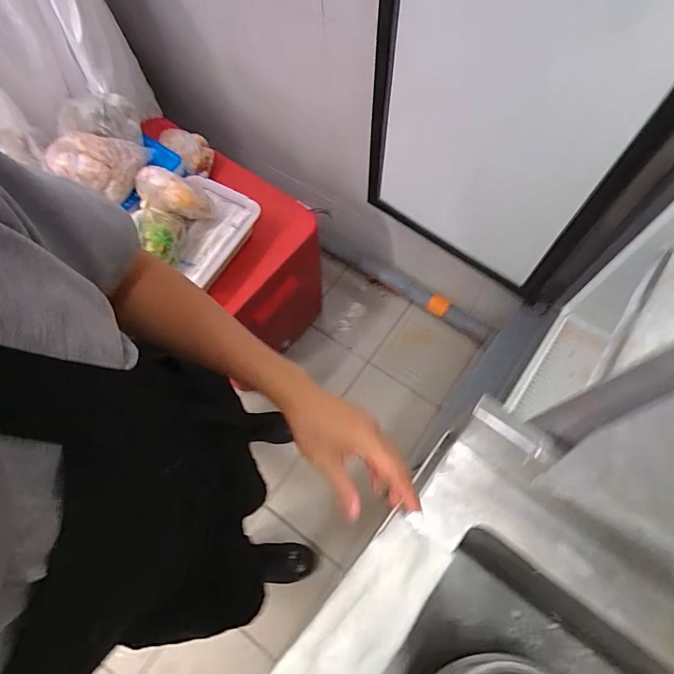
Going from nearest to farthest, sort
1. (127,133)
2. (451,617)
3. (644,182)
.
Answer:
1. (644,182)
2. (451,617)
3. (127,133)

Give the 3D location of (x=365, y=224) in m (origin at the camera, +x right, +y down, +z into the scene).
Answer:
(0.108, -0.421, 1.566)

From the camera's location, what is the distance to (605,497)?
1.404 ft

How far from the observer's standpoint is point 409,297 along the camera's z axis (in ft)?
5.151

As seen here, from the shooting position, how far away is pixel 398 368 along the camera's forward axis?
1543 millimetres

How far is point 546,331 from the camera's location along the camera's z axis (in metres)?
1.011

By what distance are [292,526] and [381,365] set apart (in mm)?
625

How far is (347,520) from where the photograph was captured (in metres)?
1.326

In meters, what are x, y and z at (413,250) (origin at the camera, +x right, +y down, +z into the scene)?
(0.268, -0.306, 1.477)

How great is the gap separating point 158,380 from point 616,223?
870 mm

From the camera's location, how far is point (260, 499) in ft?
2.851

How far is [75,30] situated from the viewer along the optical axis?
94.4 centimetres

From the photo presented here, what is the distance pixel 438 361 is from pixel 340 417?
1154 millimetres

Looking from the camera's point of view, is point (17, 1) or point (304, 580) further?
point (304, 580)

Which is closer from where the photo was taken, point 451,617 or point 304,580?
point 451,617

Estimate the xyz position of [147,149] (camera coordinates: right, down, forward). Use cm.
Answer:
(-46.6, -45.9, 102.9)

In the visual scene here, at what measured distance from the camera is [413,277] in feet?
4.955

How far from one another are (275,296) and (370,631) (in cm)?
83.2

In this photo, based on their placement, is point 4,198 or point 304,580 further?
point 304,580

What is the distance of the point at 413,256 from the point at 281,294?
1.832 ft

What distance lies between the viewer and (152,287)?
0.385 metres

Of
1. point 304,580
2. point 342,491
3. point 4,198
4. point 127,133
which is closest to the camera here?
point 4,198

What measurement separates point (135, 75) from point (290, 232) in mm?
726
